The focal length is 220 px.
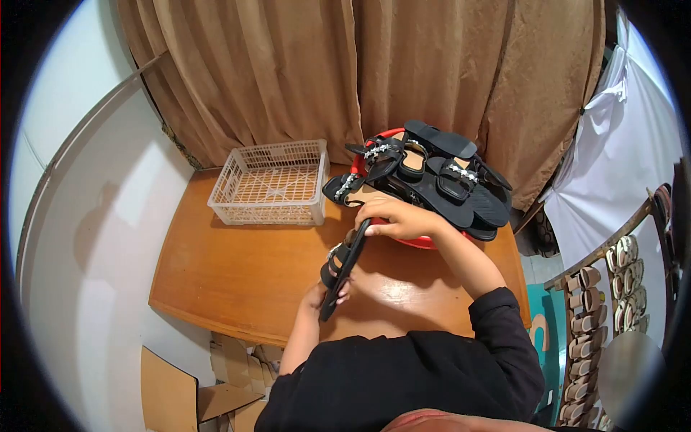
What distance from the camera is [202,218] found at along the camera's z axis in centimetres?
85.0

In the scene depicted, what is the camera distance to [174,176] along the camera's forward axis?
882 millimetres

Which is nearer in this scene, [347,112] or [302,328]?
[302,328]

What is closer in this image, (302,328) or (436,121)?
(302,328)

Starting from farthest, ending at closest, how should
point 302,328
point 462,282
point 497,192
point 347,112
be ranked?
point 347,112, point 497,192, point 302,328, point 462,282

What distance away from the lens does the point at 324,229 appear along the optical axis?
0.789 metres

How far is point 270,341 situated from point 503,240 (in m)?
0.890

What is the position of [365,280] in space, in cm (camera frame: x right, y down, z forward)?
(4.4, 20.9, 67.5)

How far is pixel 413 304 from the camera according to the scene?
24.24 inches

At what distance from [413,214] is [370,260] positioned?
0.404 metres

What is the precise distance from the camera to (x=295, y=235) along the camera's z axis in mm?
777

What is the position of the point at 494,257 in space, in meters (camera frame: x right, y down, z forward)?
(0.521, 0.159, 0.673)

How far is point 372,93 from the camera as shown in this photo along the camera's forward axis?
0.652 meters

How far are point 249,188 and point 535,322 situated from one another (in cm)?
139.3

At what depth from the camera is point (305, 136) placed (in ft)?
2.716

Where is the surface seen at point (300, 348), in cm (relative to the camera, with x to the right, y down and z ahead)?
(-10.6, 28.1, 38.9)

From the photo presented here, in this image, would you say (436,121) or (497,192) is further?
(436,121)

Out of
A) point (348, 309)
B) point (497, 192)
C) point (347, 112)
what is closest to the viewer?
point (497, 192)

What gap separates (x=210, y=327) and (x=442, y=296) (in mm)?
798

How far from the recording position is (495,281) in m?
0.312

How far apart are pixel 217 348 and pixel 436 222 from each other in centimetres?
148.8

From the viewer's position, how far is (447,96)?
0.626 m

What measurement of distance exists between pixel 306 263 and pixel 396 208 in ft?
1.504
